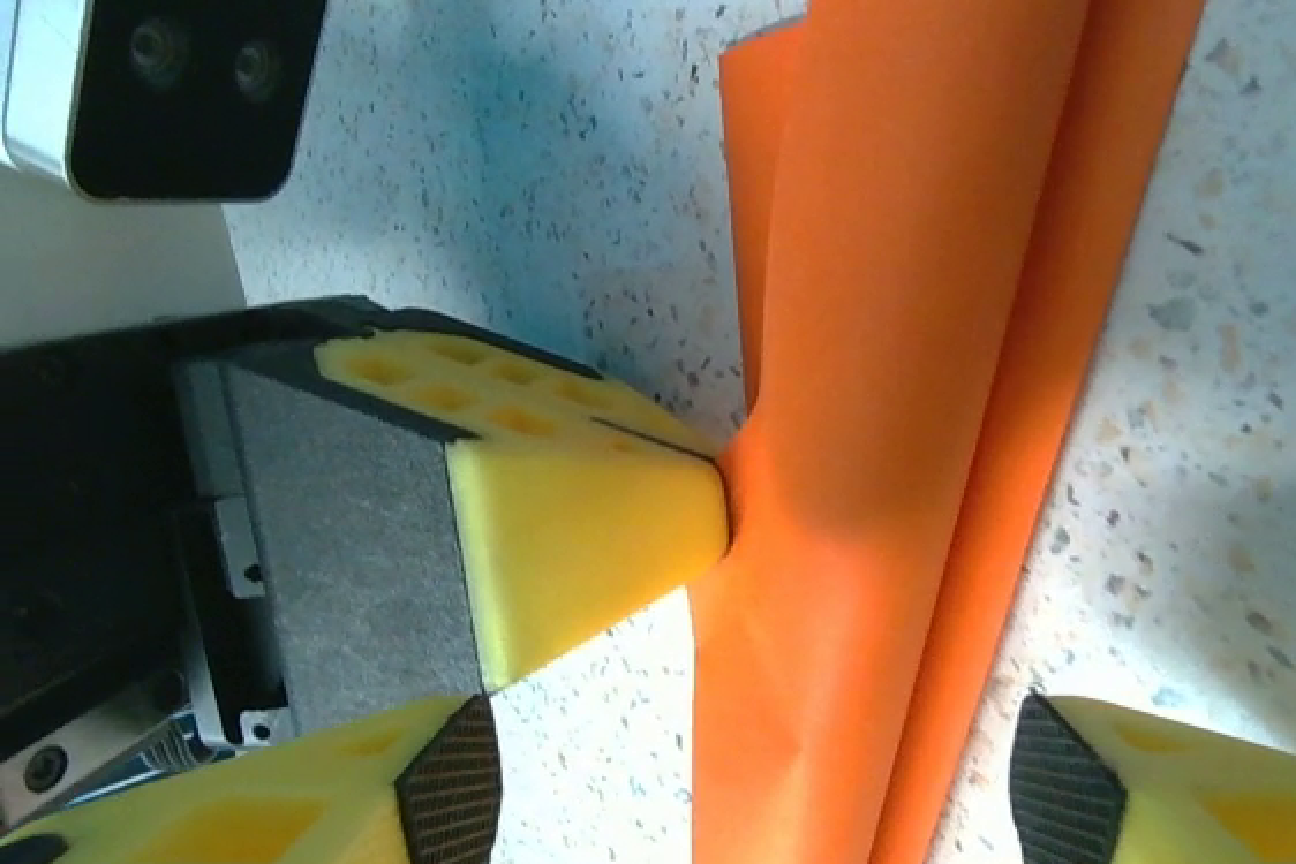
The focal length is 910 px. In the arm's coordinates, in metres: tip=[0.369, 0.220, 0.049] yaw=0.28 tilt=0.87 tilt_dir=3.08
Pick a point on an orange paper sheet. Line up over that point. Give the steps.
Orange paper sheet: pixel (914, 144)
Spot straight below the gripper: (928, 652)
Offset right in the image ≈ 0.004 m
Offset up in the image ≈ 0.059 m
Image right, in the arm's axes = (cos(yaw), sin(yaw)) = (cos(0.28), sin(0.28)) = (0.961, 0.276)
Image up, in the arm's axes = (-sin(yaw), cos(yaw)) = (-0.276, 0.961)
Move = offset right * image right + offset up * image up = 0.004 * (0.961, 0.276) + 0.059 * (-0.276, 0.961) = (-0.012, 0.058) m
Goal = tip + move = (0.369, 0.220) + (-0.012, 0.058) = (0.357, 0.278) m
Distance to move = sqrt((-0.012)^2 + 0.058^2) = 0.059 m
Already lined up (within 0.02 m)? 0.059 >= 0.02, so no
